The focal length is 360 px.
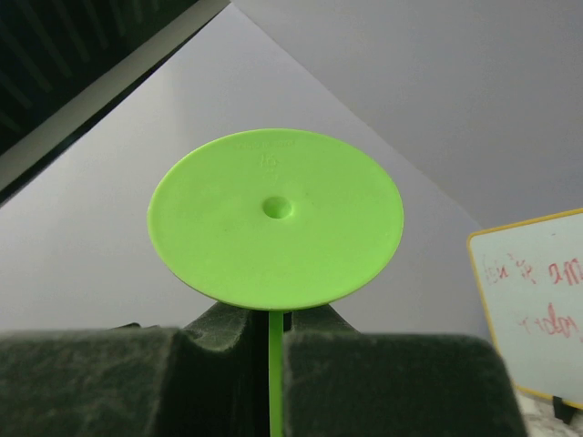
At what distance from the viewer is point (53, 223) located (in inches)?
25.07

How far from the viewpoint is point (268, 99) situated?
0.77 m

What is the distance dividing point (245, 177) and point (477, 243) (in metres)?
0.64

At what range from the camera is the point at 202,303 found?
0.68 meters

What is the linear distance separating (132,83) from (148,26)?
0.43m

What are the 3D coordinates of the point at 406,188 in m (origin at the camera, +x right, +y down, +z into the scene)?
(0.256, -0.074, 0.812)

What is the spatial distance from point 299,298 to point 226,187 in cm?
4.2

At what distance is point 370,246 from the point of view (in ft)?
0.32

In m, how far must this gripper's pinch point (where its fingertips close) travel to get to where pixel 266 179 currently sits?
0.05

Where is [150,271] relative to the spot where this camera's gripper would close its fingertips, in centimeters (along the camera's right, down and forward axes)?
(-26.1, 7.5, 51.3)

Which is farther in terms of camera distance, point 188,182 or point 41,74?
point 41,74

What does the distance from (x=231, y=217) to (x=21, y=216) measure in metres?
0.70

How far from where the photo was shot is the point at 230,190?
0.351 ft

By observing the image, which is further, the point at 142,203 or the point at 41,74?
the point at 41,74

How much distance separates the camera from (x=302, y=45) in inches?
29.11

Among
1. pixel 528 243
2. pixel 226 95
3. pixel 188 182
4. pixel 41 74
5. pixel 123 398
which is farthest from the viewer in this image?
pixel 41 74

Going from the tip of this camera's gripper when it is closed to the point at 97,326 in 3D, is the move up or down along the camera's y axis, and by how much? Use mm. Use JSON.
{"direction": "down", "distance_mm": 167}

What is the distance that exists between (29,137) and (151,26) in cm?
112.9

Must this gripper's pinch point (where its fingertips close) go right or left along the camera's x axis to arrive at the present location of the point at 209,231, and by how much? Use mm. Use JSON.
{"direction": "left", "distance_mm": 17}

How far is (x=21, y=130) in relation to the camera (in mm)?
2233

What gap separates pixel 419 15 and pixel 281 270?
567 mm

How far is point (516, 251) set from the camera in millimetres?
567

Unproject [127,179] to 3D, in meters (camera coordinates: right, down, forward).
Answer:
(-0.318, -0.079, 0.676)

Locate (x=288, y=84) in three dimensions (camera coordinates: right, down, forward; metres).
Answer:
(-0.013, -0.301, 0.781)

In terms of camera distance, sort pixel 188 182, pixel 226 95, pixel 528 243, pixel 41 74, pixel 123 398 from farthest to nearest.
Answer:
pixel 41 74
pixel 226 95
pixel 528 243
pixel 188 182
pixel 123 398

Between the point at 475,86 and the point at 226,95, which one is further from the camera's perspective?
the point at 226,95

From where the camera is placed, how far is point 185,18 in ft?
8.78
